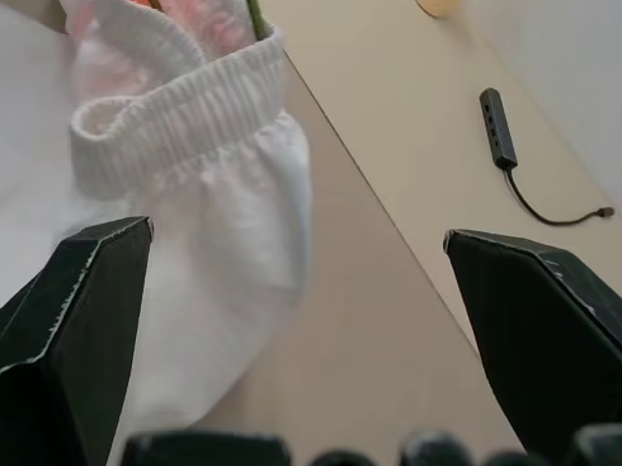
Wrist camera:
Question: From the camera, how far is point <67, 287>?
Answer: 6.4 cm

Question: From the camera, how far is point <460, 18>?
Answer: 62.9 cm

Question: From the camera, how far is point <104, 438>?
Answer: 7.1 cm

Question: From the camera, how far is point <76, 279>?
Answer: 6.5 cm

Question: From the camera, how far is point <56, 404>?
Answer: 5.8 cm

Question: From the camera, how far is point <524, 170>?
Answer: 50.9 cm

